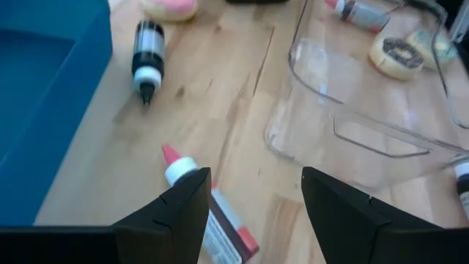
Do you know how far the fingertips are from the bottle seen at (x=149, y=44), in meters?
0.225
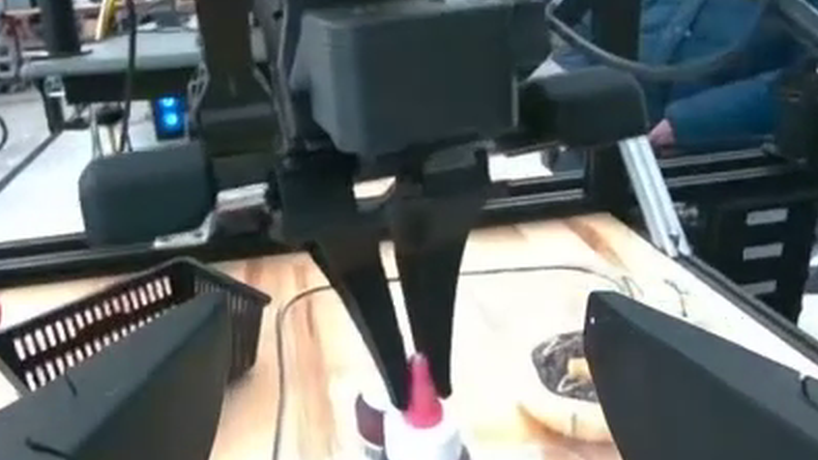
Do you know how far the fingertips are from the black basket seen at (x=48, y=345), in meters?
0.410
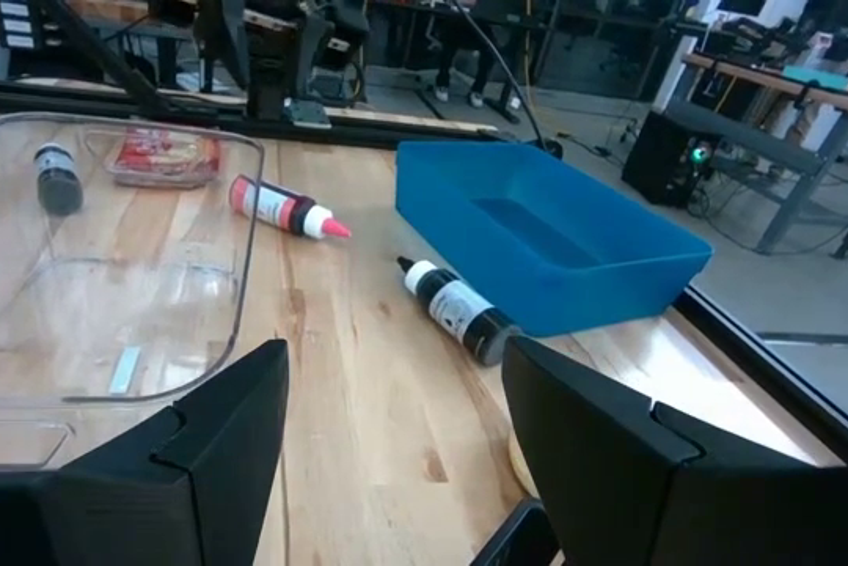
Do you know how far the fingertips are from the red cap seen at (x=333, y=228), in meters?
0.349
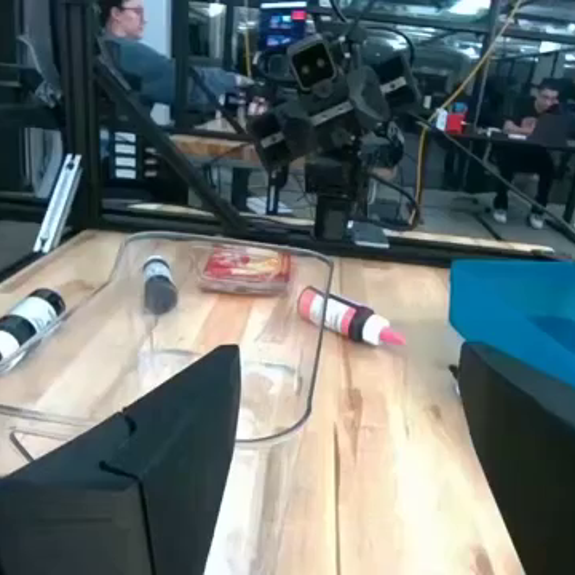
Do you know how far the fingertips are from the bottle seen at (x=353, y=320), in meters?
0.400
